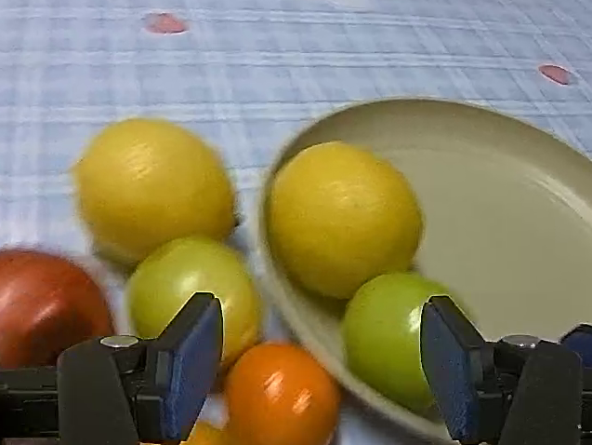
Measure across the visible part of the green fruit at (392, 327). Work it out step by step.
Physical span ≈ 4.1 cm
Opposite edges: (382, 393), (401, 272)
Apparent span = sqrt((401 - 382)^2 + (393 - 272)^2) = 122 px
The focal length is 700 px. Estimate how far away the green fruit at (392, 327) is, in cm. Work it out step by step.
Depth = focal length * physical span / apparent span = 700 * 4.1 / 122 = 23.5 cm
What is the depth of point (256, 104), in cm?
36.8
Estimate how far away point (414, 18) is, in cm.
48.7
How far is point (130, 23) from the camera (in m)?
0.41
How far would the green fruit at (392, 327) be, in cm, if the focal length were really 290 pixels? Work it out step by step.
Depth = focal length * physical span / apparent span = 290 * 4.1 / 122 = 9.7 cm
